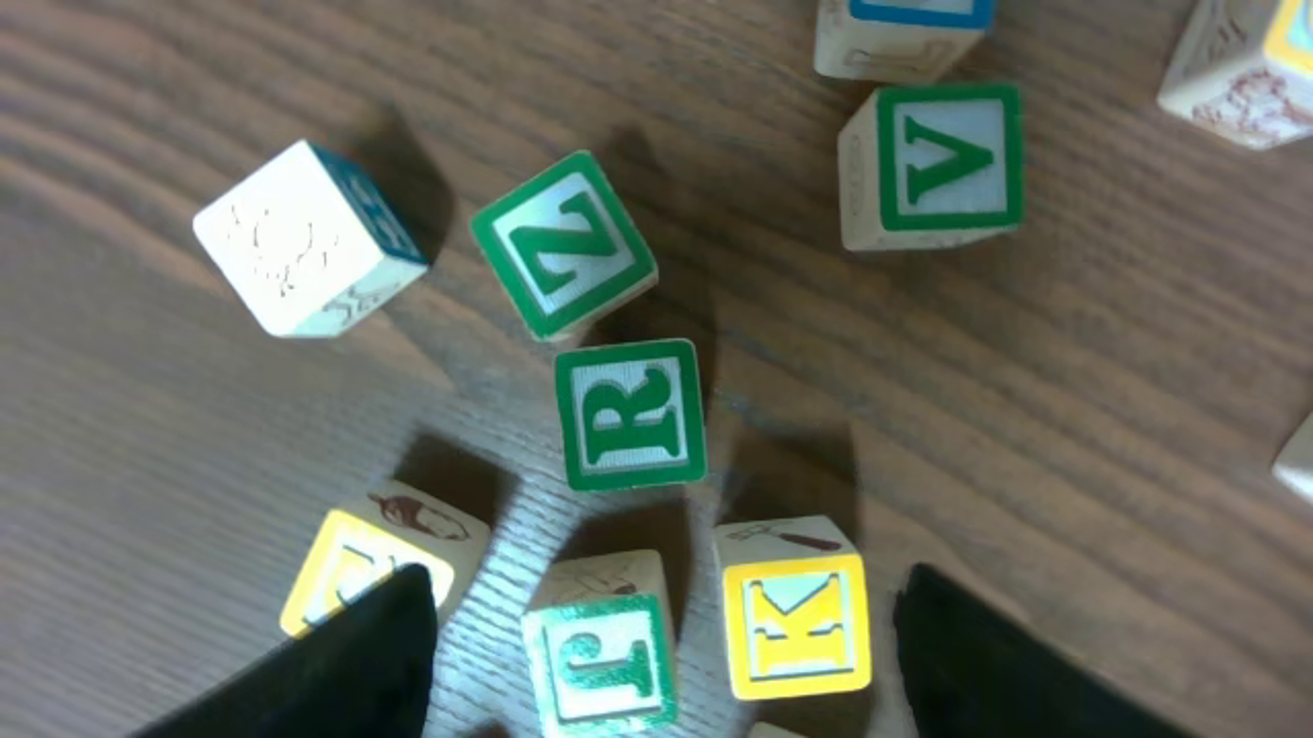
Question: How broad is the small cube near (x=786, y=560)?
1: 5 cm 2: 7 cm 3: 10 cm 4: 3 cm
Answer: 4

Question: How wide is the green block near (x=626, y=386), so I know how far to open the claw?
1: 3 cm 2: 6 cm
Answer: 1

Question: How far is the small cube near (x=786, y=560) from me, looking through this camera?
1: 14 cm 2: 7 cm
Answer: 1

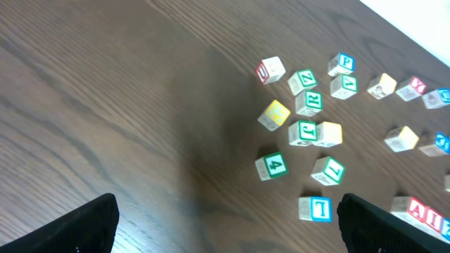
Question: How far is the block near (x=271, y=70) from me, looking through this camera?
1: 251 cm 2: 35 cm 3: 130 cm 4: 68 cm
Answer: 2

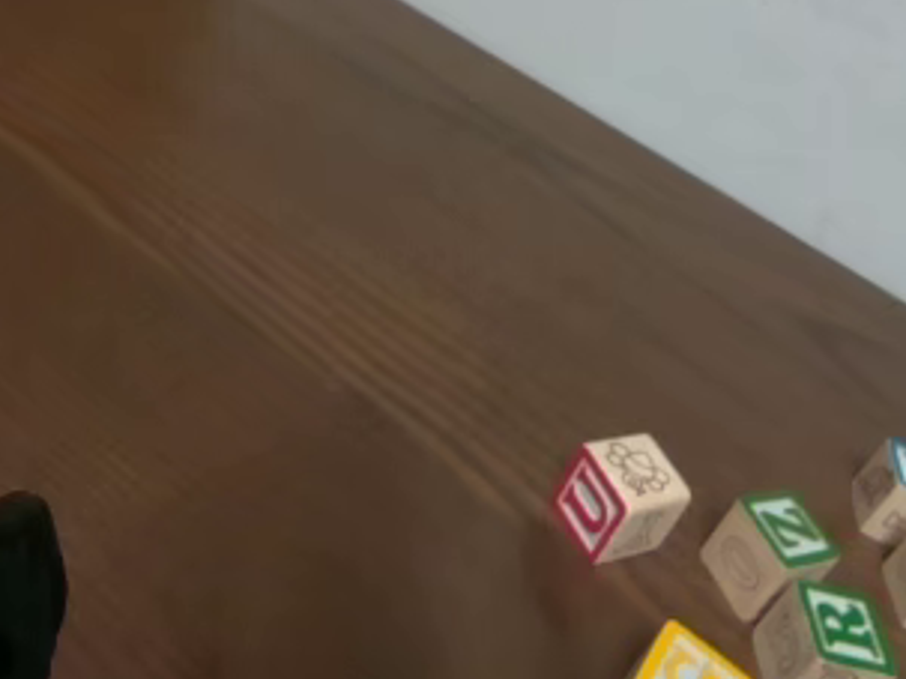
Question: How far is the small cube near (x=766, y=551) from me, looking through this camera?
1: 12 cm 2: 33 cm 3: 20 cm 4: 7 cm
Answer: 2

